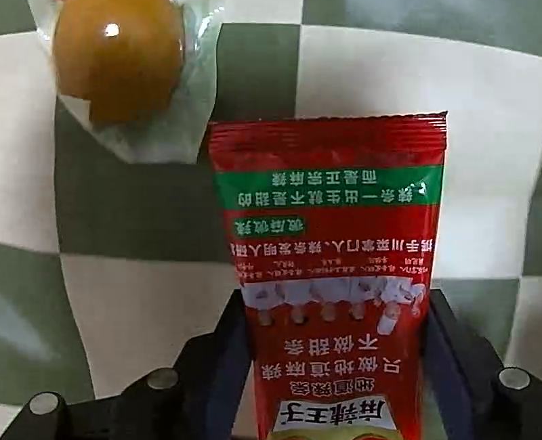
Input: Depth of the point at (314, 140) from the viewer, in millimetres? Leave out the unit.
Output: 87
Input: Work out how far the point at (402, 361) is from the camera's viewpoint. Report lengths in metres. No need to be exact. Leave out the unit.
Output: 0.10
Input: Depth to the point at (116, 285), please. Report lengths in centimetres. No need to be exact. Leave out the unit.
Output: 13
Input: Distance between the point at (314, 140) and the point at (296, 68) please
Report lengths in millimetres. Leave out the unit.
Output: 31
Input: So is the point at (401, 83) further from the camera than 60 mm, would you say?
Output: yep
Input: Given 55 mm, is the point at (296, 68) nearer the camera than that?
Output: nope
